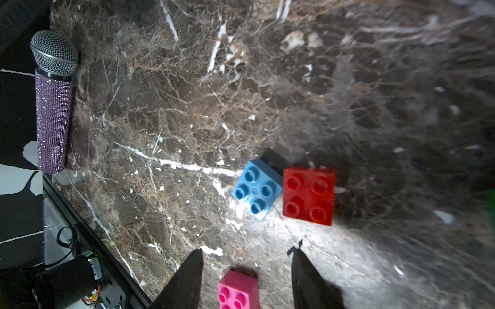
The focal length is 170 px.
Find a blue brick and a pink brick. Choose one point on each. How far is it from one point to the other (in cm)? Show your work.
Blue brick: at (256, 188), depth ≈ 13.1 cm
Pink brick: at (238, 290), depth ≈ 14.9 cm
Offset in the image plane ≈ 8.6 cm
Depth offset = 14.9 − 13.1 = 1.8 cm
Distance = √(offset in the image plane² + depth offset²) = √(8.6² + 1.8²) = 8.8 cm
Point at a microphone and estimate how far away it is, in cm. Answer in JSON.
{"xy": [52, 106], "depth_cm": 28.8}
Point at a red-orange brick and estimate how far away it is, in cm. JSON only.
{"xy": [309, 196], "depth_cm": 11.3}
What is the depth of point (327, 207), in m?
0.108
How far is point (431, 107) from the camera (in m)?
0.096
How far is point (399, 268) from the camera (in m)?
0.109
